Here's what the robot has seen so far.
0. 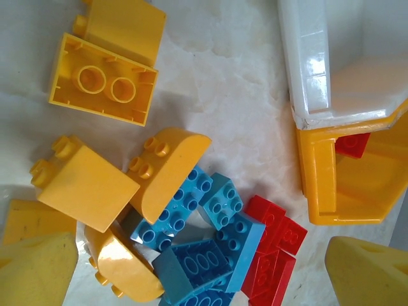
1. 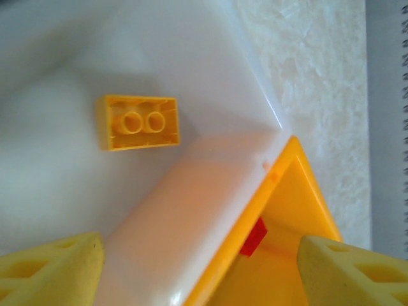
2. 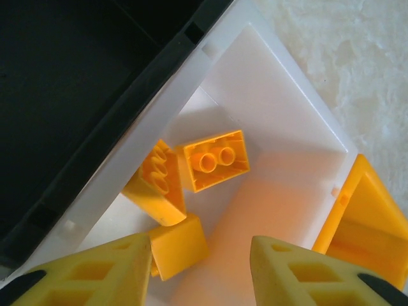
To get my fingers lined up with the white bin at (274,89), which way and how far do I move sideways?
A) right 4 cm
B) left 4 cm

A

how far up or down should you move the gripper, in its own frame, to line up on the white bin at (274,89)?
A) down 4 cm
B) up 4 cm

B

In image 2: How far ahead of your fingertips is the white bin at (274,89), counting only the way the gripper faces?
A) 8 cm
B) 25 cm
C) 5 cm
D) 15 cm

A

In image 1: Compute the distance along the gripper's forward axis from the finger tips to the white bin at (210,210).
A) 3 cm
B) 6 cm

A

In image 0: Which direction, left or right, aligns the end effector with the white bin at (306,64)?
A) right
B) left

A

